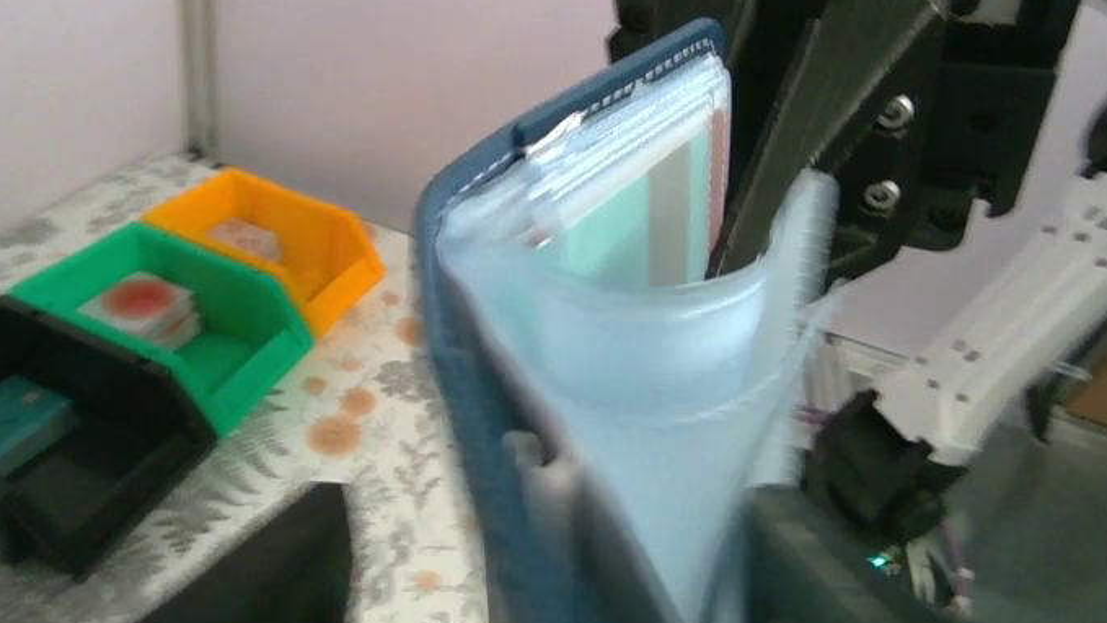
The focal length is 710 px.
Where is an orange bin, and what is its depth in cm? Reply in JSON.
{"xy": [317, 240], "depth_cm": 68.5}
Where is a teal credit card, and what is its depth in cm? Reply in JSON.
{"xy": [15, 419], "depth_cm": 48.3}
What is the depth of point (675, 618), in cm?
6.7
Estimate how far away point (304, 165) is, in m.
0.877
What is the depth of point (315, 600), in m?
0.080
